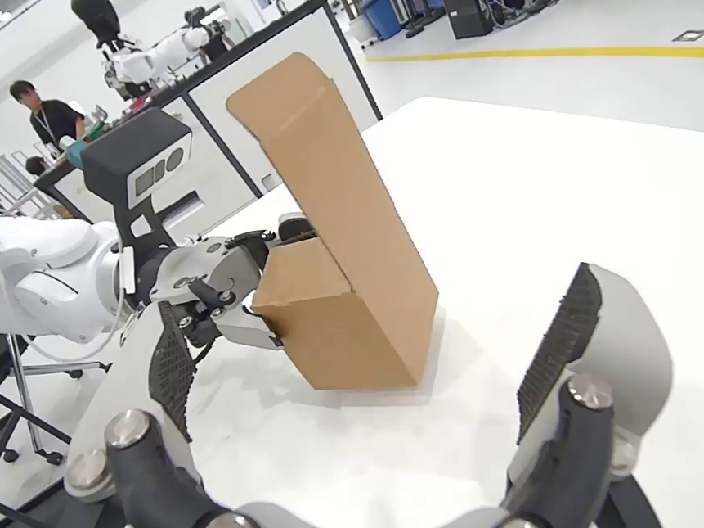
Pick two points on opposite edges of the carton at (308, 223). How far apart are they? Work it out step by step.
True size ≈ 18.3 cm
Edge pixels: (242, 87), (389, 389)
Size in pixels = √((389 − 242)² + (389 − 87)²) = 336 px
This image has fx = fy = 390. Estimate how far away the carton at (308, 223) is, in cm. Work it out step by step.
Depth = focal length × true size / size in pixels = 390 × 18.3 / 336 = 21.2 cm
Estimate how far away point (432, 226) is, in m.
0.397
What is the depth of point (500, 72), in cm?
269.9
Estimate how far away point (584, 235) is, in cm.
29.2
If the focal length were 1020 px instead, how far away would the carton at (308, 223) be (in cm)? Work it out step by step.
Depth = focal length × true size / size in pixels = 1020 × 18.3 / 336 = 55.6 cm
